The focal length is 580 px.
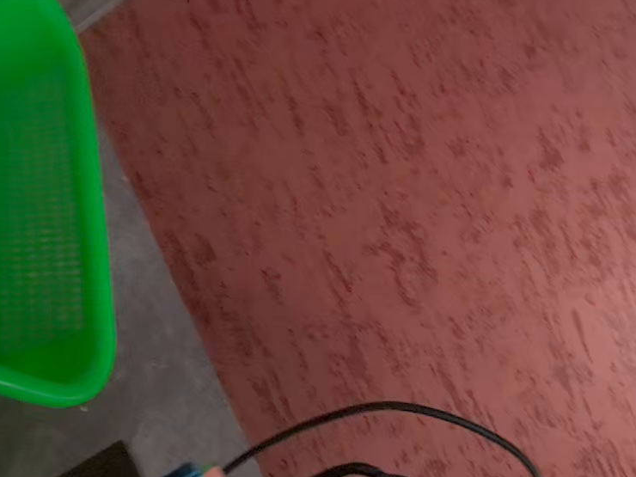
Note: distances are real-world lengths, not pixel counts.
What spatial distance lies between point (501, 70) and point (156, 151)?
1.451ft

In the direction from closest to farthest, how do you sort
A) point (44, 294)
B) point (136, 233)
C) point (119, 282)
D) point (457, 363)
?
point (44, 294), point (119, 282), point (136, 233), point (457, 363)

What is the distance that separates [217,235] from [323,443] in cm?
31.1

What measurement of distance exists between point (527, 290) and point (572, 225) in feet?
0.283

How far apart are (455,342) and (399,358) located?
0.075 metres

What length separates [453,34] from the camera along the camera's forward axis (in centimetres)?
72.7

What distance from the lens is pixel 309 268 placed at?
0.778m

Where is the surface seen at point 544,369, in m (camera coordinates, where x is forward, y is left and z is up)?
(0.739, -0.280, -0.159)

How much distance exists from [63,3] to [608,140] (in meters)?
0.680

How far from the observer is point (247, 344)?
0.802m

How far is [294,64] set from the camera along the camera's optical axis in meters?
0.760

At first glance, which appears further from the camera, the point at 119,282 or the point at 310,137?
the point at 310,137

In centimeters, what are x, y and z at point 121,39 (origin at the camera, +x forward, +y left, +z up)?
(79.6, 26.6, 24.2)

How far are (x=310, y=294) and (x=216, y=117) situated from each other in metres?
0.251

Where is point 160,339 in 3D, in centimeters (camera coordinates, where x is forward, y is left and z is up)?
(65.3, 18.6, -11.2)

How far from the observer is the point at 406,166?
74.7 centimetres

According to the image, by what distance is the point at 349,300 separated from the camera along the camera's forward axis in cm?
77.2

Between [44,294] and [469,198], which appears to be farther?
[469,198]

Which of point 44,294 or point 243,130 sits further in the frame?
point 243,130

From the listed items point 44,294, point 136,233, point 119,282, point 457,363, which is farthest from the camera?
point 457,363

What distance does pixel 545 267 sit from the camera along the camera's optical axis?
0.730 metres

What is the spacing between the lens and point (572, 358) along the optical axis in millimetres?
732

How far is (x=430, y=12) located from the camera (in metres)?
0.729
